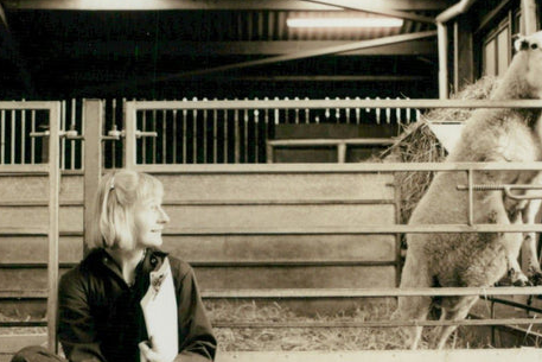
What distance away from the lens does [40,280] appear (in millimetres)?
5777

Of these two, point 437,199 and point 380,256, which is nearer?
point 437,199

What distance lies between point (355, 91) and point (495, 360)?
10.2 m

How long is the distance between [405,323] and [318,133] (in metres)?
8.05

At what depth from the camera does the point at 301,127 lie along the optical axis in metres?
11.2

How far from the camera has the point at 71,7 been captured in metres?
9.71

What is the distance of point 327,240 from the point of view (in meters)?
6.11

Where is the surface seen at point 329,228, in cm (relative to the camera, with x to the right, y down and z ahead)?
(26, 22, 317)

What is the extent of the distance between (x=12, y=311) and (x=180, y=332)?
3.93m

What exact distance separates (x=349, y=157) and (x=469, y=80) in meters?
2.34

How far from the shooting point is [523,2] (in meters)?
6.99

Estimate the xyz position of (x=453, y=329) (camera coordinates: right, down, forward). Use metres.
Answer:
(1.15, 0.94, 4.43)

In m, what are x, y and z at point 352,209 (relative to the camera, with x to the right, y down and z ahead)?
(0.70, 0.25, 6.01)

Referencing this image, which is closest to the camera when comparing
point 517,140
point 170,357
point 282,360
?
point 170,357

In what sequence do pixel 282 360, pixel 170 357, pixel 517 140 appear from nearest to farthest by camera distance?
pixel 170 357, pixel 282 360, pixel 517 140

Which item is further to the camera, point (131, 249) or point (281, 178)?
point (281, 178)

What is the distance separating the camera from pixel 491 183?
3982 mm

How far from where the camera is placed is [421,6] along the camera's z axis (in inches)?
394

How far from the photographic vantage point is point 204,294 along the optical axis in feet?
9.68

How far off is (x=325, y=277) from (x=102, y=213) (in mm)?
3746

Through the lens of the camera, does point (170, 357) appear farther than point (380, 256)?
No

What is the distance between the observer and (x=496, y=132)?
157 inches

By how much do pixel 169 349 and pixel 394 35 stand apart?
31.7ft
